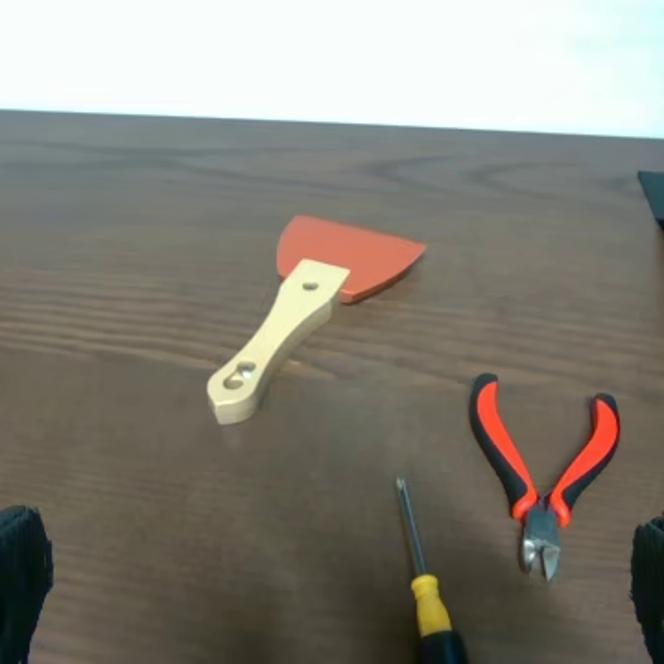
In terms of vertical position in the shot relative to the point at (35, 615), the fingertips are further up.
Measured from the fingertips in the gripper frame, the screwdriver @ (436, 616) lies 0.035 metres right, 0.118 metres down and 0.080 metres forward.
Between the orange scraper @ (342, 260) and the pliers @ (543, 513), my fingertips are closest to the pliers.
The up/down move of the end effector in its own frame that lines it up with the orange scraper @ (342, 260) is 0.056 metres down.
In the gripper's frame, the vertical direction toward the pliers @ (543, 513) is down.
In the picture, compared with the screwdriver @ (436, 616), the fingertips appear higher.
